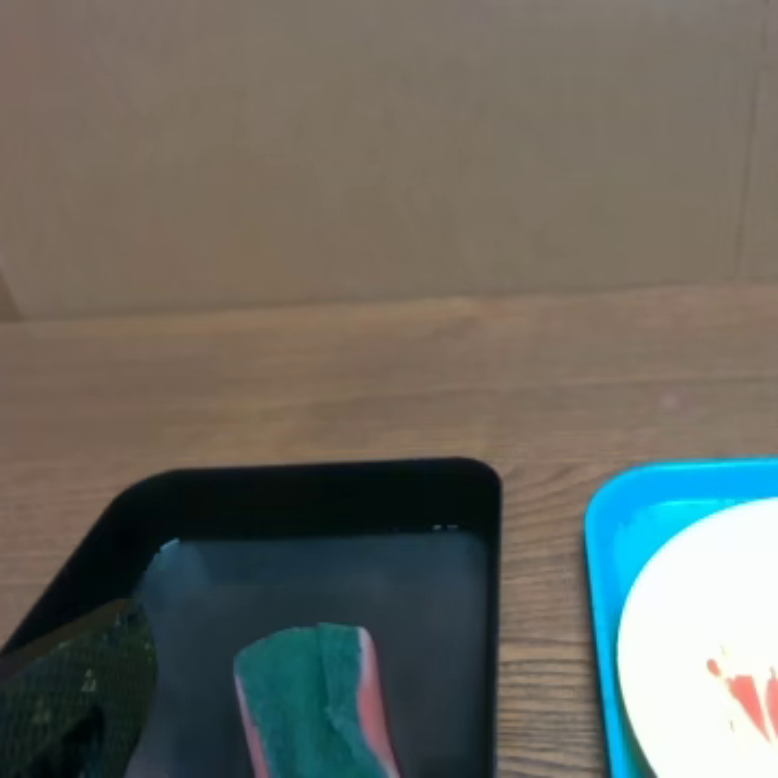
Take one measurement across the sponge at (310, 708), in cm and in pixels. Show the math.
True size ≈ 4.6 cm
Edges: (245, 721), (378, 695)
Apparent size = √((378 - 245)² + (721 - 695)²) = 136 px
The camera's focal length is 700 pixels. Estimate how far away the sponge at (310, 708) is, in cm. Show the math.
Distance from the camera = focal length · true size / apparent size = 700 · 4.6 / 136 = 23.7 cm
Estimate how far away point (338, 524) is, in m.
0.35
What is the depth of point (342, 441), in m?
0.43
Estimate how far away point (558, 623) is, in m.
0.30
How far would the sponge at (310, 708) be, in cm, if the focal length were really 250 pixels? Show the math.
Distance from the camera = focal length · true size / apparent size = 250 · 4.6 / 136 = 8.5 cm
